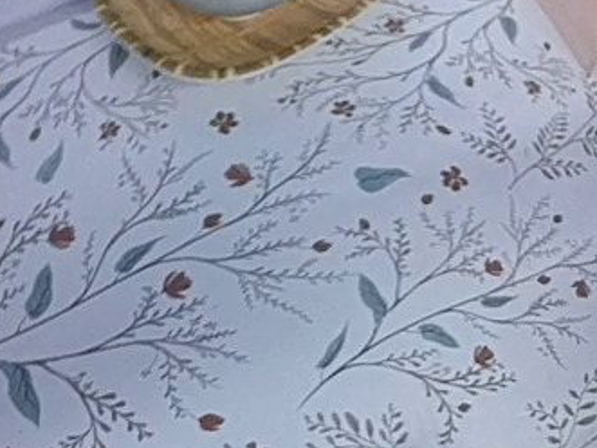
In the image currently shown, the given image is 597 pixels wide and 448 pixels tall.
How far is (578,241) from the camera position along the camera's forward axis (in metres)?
0.345

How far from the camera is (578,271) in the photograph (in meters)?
0.334

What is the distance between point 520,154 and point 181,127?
21.2 cm

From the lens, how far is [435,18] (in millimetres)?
429

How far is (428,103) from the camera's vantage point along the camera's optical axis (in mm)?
388

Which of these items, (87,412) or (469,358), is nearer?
(87,412)

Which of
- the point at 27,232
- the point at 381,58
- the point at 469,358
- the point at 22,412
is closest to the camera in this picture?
the point at 22,412

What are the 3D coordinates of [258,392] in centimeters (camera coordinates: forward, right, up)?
(29.2, -2.0, -8.2)

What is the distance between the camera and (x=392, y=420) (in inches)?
11.35

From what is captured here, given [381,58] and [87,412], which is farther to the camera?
[381,58]

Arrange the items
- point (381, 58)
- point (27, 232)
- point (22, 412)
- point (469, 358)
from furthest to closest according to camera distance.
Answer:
point (381, 58)
point (27, 232)
point (469, 358)
point (22, 412)

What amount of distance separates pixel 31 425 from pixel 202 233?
0.445 feet

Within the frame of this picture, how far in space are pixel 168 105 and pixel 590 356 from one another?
291 mm

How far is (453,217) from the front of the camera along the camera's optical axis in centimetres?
34.7

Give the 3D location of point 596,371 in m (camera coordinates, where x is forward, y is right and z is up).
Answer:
(0.305, 0.164, -0.079)

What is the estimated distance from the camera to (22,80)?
38.2cm

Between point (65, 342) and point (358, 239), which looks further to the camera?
point (358, 239)

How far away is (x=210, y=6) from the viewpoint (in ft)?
1.163

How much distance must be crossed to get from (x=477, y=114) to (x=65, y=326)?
0.280 m

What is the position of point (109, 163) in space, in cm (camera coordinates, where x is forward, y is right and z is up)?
(35.2, -11.2, 3.7)

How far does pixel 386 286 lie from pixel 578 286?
0.378ft

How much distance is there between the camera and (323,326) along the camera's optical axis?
31.0 cm

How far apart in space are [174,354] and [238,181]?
106 mm
